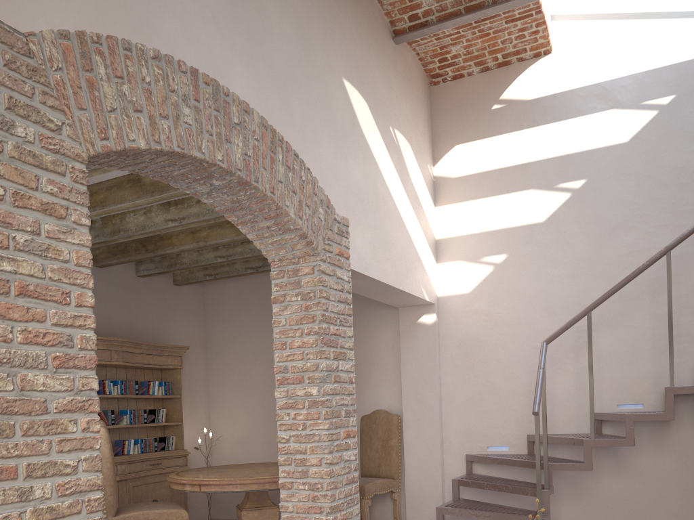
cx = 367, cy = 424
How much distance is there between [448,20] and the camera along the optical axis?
16.2ft

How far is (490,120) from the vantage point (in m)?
5.76

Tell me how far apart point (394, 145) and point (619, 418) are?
288 cm

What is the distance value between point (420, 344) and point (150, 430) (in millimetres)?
2940

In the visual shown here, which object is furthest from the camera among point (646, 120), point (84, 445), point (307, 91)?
point (646, 120)

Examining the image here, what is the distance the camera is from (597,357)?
543 centimetres

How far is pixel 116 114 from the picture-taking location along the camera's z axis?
2.49 meters

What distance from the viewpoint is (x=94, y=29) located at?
2.41 meters

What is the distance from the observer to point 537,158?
18.3ft

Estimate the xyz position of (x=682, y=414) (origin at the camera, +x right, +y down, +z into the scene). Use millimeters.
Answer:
(2638, -84, 5157)

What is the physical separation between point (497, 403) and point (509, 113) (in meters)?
2.68

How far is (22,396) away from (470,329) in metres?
4.47

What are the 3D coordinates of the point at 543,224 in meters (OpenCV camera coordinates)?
(1.60, -1.82, 5.59)

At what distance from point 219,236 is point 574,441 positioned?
3.37 meters

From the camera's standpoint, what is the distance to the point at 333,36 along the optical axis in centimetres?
420

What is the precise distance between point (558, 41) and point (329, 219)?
125 inches

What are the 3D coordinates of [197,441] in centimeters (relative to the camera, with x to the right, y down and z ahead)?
(-198, 21, 713)

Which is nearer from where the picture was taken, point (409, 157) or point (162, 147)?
point (162, 147)

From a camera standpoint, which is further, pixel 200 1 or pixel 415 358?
pixel 415 358

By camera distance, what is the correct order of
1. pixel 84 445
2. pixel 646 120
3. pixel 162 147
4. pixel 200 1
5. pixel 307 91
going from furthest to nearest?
pixel 646 120 > pixel 307 91 > pixel 200 1 > pixel 162 147 > pixel 84 445

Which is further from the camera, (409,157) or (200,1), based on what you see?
(409,157)

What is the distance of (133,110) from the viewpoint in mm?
2571

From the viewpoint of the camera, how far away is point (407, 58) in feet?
17.9
